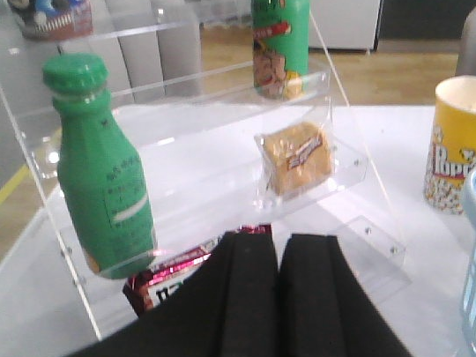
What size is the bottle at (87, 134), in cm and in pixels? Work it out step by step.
Physical size: about 19.4 cm
Edge pixels: (61, 54), (133, 273)
Size in the image = sqrt((133 - 61)^2 + (273 - 54)^2) = 231 px
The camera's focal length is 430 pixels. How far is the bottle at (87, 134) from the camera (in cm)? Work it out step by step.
Depth = focal length * physical size / size in the image = 430 * 19.4 / 231 = 36.1 cm
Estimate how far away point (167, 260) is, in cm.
39.7
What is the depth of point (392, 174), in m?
0.728
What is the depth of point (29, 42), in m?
0.399
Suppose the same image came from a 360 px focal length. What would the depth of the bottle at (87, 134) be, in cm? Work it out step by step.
Depth = focal length * physical size / size in the image = 360 * 19.4 / 231 = 30.2 cm
